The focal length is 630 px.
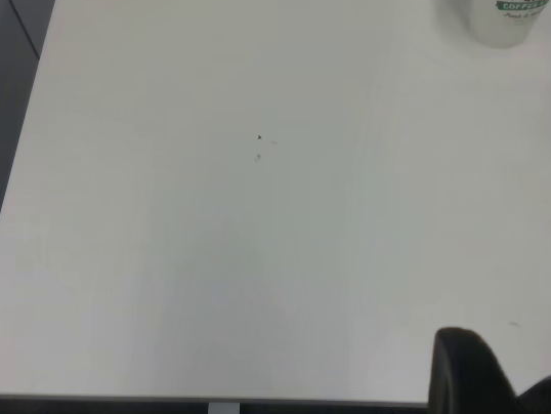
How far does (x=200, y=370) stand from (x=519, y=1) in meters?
0.402

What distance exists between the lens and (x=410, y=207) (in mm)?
525

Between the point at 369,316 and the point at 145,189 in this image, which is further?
the point at 145,189

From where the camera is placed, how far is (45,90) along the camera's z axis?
23.45 inches

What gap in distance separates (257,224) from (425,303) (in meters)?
0.149

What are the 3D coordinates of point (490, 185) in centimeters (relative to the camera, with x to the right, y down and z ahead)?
(18.2, -1.8, 53.4)

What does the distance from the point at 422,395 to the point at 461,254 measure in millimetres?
120

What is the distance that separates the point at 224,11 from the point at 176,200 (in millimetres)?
219

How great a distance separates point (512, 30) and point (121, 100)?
36.1 cm

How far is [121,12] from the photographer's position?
641 millimetres

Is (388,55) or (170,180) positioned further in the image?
(388,55)

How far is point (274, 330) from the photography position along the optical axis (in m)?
0.476

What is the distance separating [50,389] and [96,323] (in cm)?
5.7

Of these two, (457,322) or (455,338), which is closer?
(455,338)

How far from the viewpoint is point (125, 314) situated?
0.486 meters

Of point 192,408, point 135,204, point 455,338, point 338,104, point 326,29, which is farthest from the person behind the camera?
point 192,408

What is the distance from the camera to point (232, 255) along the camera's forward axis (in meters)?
0.508

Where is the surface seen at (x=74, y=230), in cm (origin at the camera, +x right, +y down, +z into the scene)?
(-16.6, 1.9, 52.3)

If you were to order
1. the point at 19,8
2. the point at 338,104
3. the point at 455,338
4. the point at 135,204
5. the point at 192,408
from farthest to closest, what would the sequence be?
the point at 192,408
the point at 19,8
the point at 338,104
the point at 135,204
the point at 455,338

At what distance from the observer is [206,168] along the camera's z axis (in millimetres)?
549

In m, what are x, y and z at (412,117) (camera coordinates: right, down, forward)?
(0.124, -0.081, 0.571)

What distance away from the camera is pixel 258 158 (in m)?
0.553

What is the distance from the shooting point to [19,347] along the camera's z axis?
0.475m
